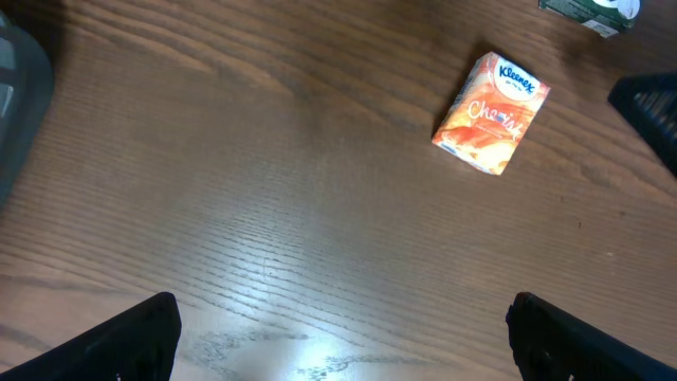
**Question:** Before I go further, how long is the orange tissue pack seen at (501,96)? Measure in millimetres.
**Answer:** Approx. 75 mm

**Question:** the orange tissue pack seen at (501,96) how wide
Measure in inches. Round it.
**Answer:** Approx. 2 in

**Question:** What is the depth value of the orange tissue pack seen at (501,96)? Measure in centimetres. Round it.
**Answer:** Approx. 24 cm

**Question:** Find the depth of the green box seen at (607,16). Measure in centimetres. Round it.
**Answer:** Approx. 25 cm

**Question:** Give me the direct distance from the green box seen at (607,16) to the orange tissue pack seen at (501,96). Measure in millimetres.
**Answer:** Approx. 103 mm

